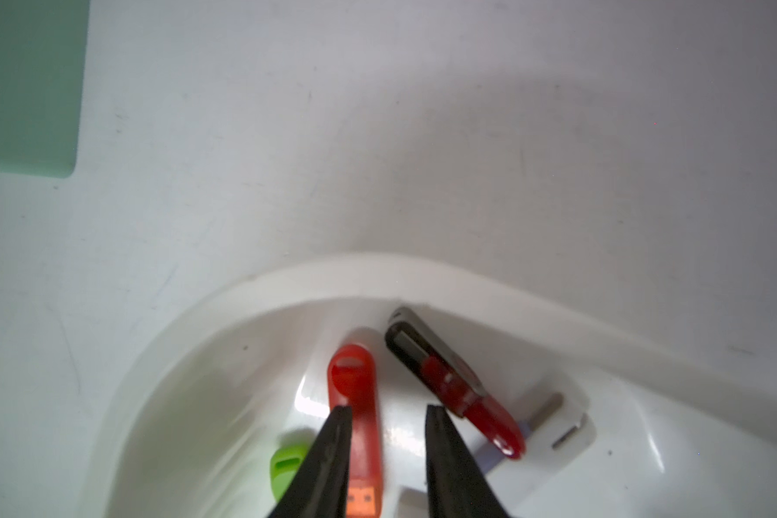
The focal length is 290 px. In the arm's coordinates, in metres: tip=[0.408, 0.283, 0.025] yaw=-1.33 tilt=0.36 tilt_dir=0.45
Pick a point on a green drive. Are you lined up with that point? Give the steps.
Green drive: pixel (285, 465)
Where the gripper would land: (386, 392)
Gap right in the image ≈ -0.037 m
Gap up in the image ≈ -0.026 m
Image right, in the arm's axes = (cos(yaw), sin(yaw)) = (cos(-1.33), sin(-1.33)) = (0.238, -0.971)
Image up, in the arm's axes = (-sin(yaw), cos(yaw)) = (0.971, 0.238)
Move = gap right × image right + gap up × image up = -0.037 × (0.238, -0.971) + (-0.026) × (0.971, 0.238) = (-0.034, 0.030) m
New position = tip + move = (0.408, 0.283) + (-0.034, 0.030) = (0.374, 0.313) m
Length of the move = √((-0.034)² + 0.030²) = 0.045 m
Lined up (within 0.02 m)? 0.045 ≥ 0.02, so no
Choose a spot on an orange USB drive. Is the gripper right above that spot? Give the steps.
Orange USB drive: pixel (354, 385)
Where the gripper would land: (386, 392)
Gap right in the image ≈ -0.011 m
Gap up in the image ≈ 0.007 m
Image right, in the arm's axes = (cos(yaw), sin(yaw)) = (cos(-1.33), sin(-1.33)) = (0.238, -0.971)
Image up, in the arm's axes = (-sin(yaw), cos(yaw)) = (0.971, 0.238)
Move = gap right × image right + gap up × image up = -0.011 × (0.238, -0.971) + 0.007 × (0.971, 0.238) = (0.004, 0.012) m
New position = tip + move = (0.408, 0.283) + (0.004, 0.012) = (0.412, 0.295) m
Length of the move = √(0.004² + 0.012²) = 0.013 m
Lined up (within 0.02 m)? 0.013 < 0.02, so yes
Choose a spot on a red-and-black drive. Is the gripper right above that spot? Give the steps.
Red-and-black drive: pixel (449, 380)
Where the gripper would land: (386, 392)
Gap right in the image ≈ 0.023 m
Gap up in the image ≈ 0.012 m
Image right, in the arm's axes = (cos(yaw), sin(yaw)) = (cos(-1.33), sin(-1.33)) = (0.238, -0.971)
Image up, in the arm's axes = (-sin(yaw), cos(yaw)) = (0.971, 0.238)
Move = gap right × image right + gap up × image up = 0.023 × (0.238, -0.971) + 0.012 × (0.971, 0.238) = (0.017, -0.019) m
New position = tip + move = (0.408, 0.283) + (0.017, -0.019) = (0.425, 0.264) m
Length of the move = √(0.017² + (-0.019)²) = 0.025 m
Lined up (within 0.02 m)? 0.025 ≥ 0.02, so no
